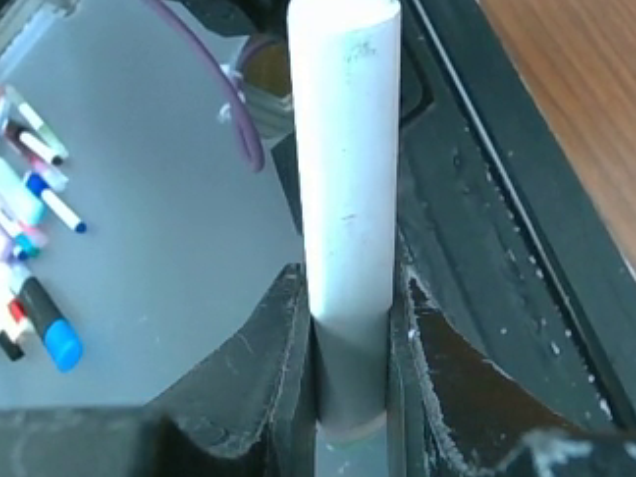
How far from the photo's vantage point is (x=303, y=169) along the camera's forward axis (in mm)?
101

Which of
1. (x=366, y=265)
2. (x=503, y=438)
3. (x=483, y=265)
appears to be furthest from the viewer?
(x=483, y=265)

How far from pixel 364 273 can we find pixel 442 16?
0.360 meters

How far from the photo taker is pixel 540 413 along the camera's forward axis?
0.264ft

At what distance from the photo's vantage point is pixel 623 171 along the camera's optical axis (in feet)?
1.145

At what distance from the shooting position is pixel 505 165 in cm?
39.3

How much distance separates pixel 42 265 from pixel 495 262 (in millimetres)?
435

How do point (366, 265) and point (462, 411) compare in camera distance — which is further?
point (366, 265)

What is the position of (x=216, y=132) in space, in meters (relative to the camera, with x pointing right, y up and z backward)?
(-0.072, 0.076, -0.550)

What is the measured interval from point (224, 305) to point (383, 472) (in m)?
0.161

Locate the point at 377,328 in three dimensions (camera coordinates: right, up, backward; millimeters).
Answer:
(9, -14, -118)

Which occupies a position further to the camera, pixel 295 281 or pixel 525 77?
pixel 525 77

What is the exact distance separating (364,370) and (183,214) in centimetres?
45.2

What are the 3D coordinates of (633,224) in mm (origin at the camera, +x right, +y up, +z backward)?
(143, 6, -342)

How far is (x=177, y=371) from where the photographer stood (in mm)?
531

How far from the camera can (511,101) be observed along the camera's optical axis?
0.398 metres

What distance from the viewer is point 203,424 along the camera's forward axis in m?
0.076

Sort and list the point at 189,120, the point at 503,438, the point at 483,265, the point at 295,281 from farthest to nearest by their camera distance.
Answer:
1. the point at 189,120
2. the point at 483,265
3. the point at 295,281
4. the point at 503,438

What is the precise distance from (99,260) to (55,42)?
9.84 inches

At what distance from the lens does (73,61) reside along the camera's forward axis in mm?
710

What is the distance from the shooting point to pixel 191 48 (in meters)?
0.589

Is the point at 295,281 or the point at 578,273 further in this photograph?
the point at 578,273

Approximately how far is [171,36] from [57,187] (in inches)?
6.75
